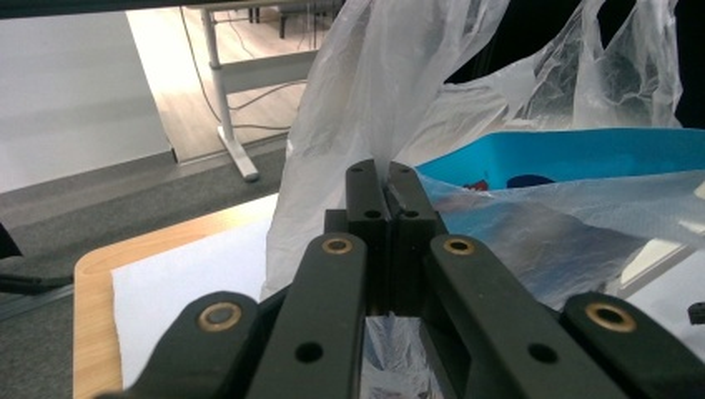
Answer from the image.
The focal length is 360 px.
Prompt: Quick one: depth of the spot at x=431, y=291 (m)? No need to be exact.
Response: About 0.08 m

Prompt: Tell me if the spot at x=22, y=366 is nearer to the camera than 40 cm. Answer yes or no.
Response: No

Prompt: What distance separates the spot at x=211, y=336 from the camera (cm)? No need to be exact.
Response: About 6 cm

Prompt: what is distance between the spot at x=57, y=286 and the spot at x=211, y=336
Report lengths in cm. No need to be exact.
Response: About 142 cm

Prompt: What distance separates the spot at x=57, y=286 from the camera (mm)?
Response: About 1122 mm

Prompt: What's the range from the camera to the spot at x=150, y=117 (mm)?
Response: About 1538 mm

